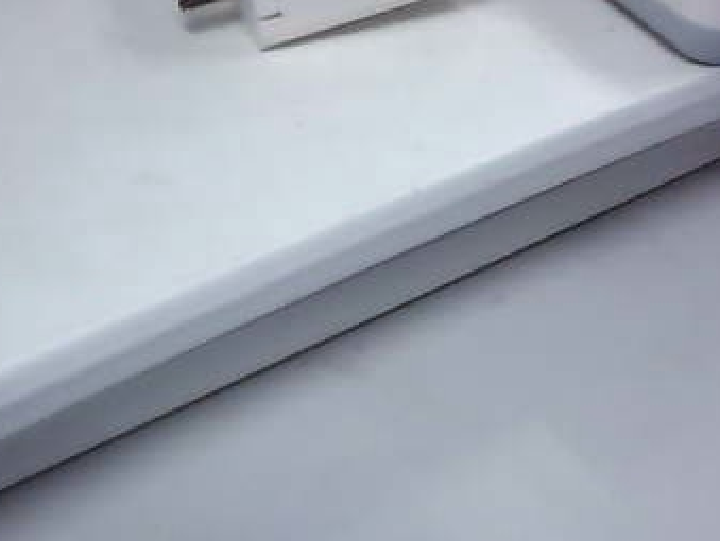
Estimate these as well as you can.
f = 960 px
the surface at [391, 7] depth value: 10.1 inches
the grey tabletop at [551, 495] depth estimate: 8.2 inches
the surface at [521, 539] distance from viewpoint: 7.9 inches
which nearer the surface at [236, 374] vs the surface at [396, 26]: the surface at [236, 374]
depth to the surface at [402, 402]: 8.9 inches
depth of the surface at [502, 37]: 10.0 inches
